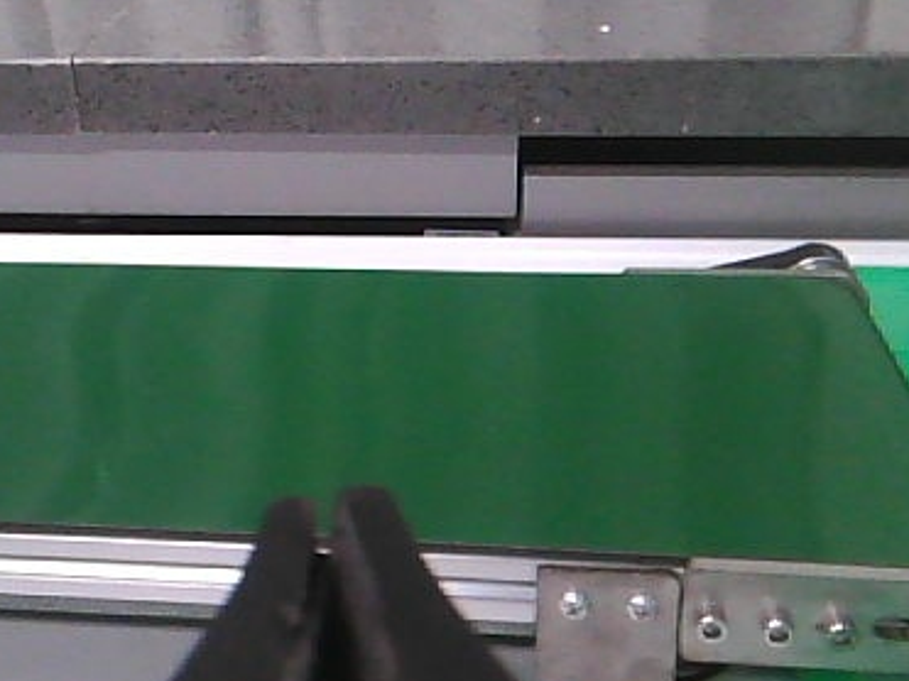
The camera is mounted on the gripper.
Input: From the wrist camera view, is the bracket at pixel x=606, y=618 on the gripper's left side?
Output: No.
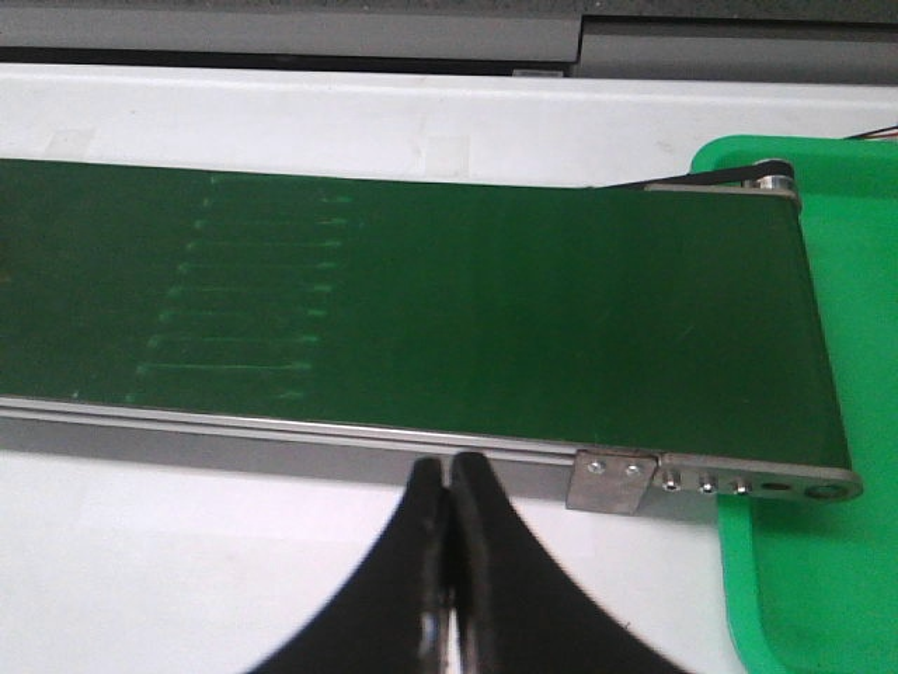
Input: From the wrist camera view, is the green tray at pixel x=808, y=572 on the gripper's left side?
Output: No.
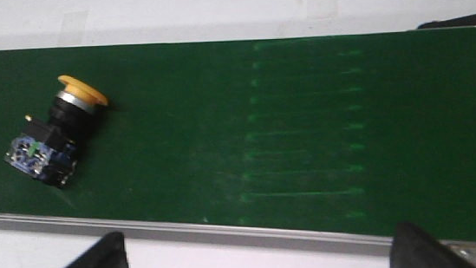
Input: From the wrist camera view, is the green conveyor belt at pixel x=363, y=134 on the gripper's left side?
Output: No.
